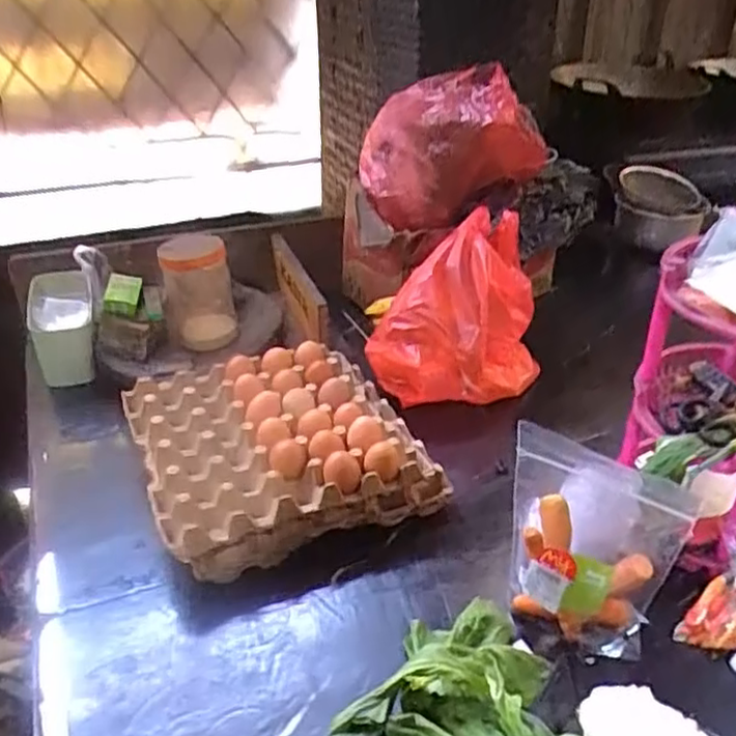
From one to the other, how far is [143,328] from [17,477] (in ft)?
2.703

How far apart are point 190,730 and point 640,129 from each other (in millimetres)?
1431

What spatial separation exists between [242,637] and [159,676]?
0.267 feet

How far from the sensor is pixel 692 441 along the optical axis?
0.690 meters

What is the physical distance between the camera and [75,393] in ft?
3.396

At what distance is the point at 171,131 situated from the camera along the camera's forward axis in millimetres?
1648

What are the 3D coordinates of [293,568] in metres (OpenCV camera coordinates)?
(-0.080, 0.217, 0.750)

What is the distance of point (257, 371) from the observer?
91.4 centimetres

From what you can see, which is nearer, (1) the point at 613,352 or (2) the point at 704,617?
(2) the point at 704,617

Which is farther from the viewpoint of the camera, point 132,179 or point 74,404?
point 132,179

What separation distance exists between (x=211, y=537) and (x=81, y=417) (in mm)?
420

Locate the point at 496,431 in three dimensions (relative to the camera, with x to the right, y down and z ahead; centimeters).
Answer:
(17.6, 8.8, 95.5)

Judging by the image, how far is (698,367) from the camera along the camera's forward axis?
0.798m

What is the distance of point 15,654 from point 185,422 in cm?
47.2

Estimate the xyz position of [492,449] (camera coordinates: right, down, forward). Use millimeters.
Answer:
(172, 112, 957)

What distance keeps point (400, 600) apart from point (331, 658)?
0.101 meters

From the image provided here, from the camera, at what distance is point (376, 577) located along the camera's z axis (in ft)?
2.466

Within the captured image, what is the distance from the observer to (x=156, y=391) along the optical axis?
2.969 ft

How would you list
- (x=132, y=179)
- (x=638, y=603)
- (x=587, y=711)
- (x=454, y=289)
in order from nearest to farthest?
1. (x=587, y=711)
2. (x=638, y=603)
3. (x=454, y=289)
4. (x=132, y=179)

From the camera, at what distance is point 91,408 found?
103.1cm

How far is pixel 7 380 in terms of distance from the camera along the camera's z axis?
154.3cm

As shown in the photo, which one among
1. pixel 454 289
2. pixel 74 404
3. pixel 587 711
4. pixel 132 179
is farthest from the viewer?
pixel 132 179

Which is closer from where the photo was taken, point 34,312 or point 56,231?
point 34,312
